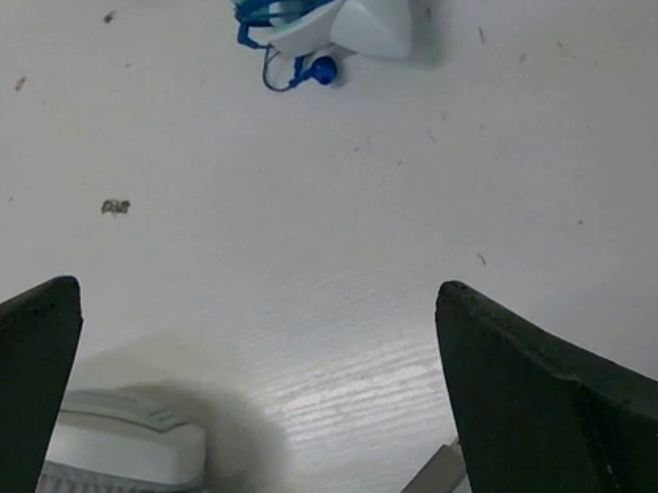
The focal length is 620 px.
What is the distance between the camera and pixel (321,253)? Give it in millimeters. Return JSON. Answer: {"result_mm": 378}
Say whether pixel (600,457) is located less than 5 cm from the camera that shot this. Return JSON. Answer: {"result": false}
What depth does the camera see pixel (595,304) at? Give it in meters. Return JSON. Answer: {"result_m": 0.311}
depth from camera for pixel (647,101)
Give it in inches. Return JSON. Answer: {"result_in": 12.4}
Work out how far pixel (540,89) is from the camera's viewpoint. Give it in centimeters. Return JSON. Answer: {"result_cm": 33.8}
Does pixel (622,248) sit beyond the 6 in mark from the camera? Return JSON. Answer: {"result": true}
